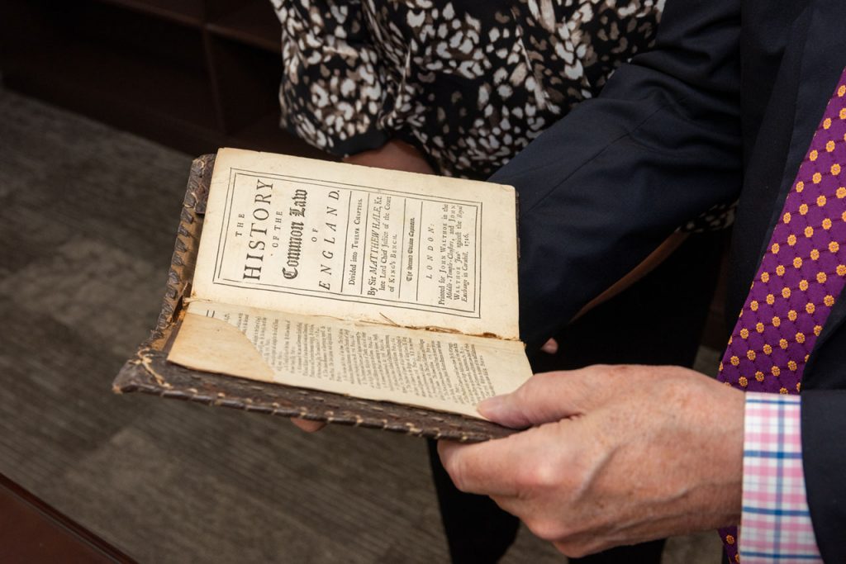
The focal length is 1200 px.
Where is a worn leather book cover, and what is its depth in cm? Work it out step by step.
Pixel: (254, 391)
Edges: (163, 304), (501, 435)
Size in the image = √((501 − 163)² + (435 − 304)²) = 362 px
True size ≈ 18.0 cm
Depth = focal length × true size / size in the image = 1200 × 18.0 / 362 = 59.7 cm
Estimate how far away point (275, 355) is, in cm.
61.9
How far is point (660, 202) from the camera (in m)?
0.75
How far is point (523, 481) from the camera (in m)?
0.59
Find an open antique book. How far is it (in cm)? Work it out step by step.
Pixel: (339, 294)
Edges: (173, 287), (515, 305)
Size in the image = √((515 − 173)² + (305 − 287)²) = 342 px
True size ≈ 19.2 cm
Depth = focal length × true size / size in the image = 1200 × 19.2 / 342 = 67.4 cm
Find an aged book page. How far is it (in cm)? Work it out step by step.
Pixel: (350, 357)
Edges: (180, 335), (530, 376)
Size in the image = √((530 − 180)² + (376 − 335)²) = 352 px
True size ≈ 18.7 cm
Depth = focal length × true size / size in the image = 1200 × 18.7 / 352 = 63.8 cm
